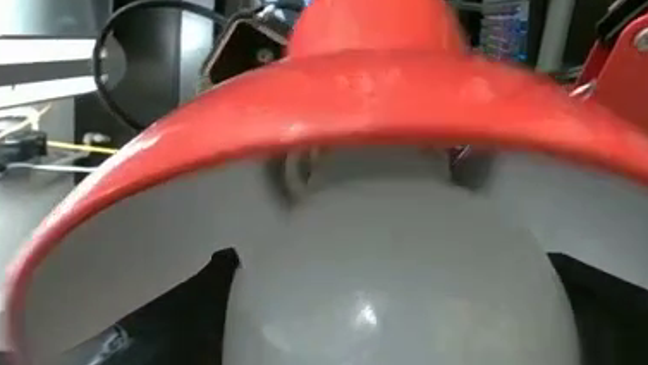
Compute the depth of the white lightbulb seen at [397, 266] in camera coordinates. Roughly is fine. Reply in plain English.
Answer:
Around 8 cm.
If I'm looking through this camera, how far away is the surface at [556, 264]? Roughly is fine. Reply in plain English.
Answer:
10 cm, roughly.
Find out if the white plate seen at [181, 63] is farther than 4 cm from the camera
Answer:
The camera can't see the white plate from here.
